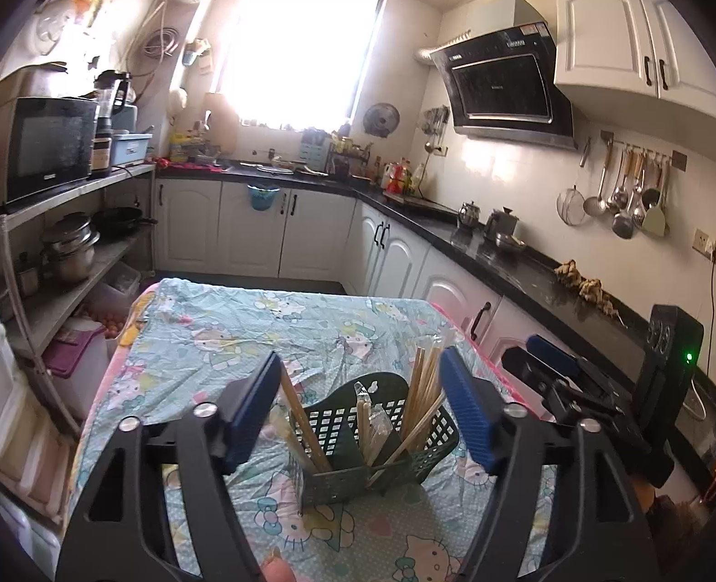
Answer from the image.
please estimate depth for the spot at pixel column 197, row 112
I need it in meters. approximately 1.459 meters
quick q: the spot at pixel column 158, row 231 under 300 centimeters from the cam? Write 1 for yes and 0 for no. 1
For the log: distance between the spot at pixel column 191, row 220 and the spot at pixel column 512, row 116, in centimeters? approximately 182.2 centimeters
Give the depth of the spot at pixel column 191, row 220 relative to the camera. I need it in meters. approximately 1.390 meters
